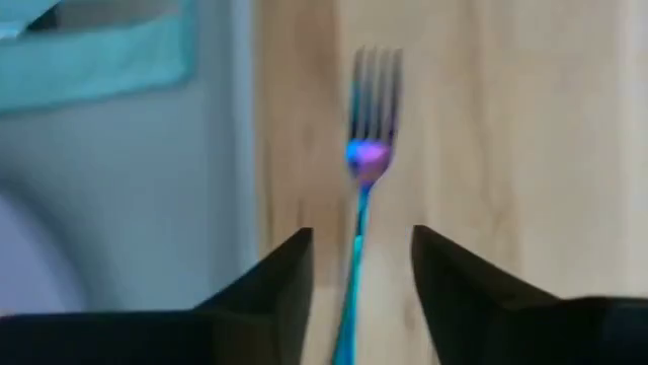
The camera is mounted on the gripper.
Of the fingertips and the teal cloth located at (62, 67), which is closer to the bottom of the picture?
The fingertips are nearer the bottom of the picture than the teal cloth located at (62, 67).

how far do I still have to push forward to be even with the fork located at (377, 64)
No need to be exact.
About 9 cm, forward only.

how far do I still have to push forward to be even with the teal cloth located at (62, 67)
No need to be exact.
About 12 cm, forward only.

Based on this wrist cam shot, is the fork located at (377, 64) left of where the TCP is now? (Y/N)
N.

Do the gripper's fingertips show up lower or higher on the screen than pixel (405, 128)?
In the frame, the gripper's fingertips appear lower than pixel (405, 128).

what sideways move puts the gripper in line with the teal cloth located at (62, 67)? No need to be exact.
Best guess: 18 cm to the left.

